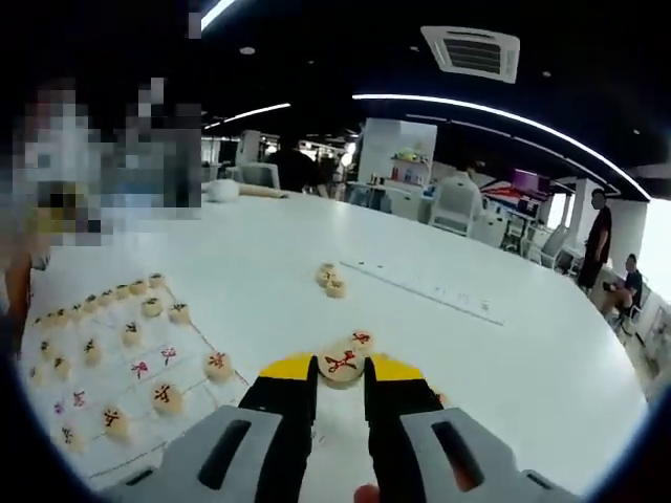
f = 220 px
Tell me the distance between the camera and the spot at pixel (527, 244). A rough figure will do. 233 centimeters.
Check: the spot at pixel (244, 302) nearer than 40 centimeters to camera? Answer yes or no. Yes.
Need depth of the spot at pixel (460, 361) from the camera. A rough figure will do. 19 centimeters.
